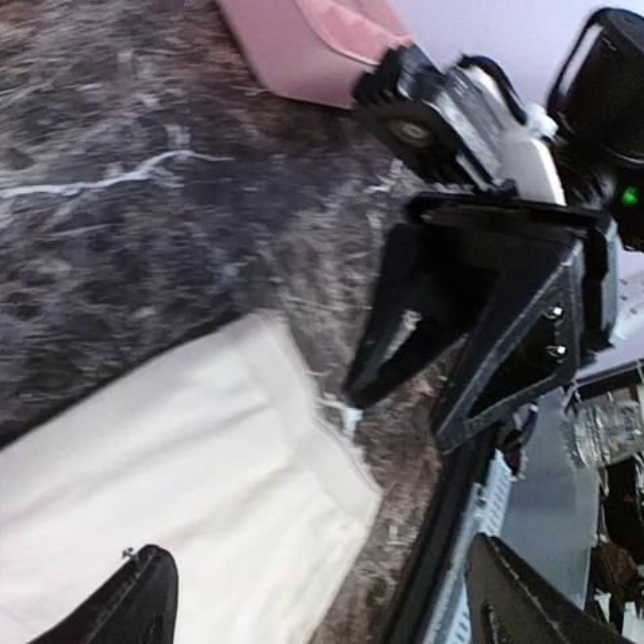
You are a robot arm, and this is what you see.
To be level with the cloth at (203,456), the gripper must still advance 12 centimetres.
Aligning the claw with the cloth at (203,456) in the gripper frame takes 6 centimetres to the left and 7 centimetres down.
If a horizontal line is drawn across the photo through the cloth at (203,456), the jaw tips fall below it.
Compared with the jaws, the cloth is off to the left.
